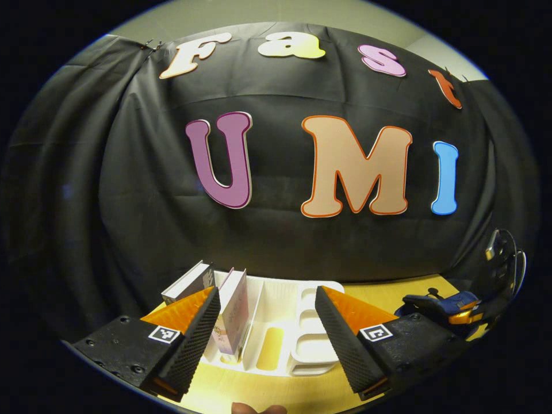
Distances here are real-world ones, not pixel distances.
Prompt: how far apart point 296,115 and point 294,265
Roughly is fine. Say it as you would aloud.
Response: Fifty-two centimetres.

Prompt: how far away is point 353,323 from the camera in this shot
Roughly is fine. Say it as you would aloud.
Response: Eight centimetres.

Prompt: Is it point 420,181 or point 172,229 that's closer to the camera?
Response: Point 420,181.

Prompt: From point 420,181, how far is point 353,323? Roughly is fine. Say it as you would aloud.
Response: Fifty-nine centimetres.

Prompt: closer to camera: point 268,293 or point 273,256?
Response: Point 268,293.

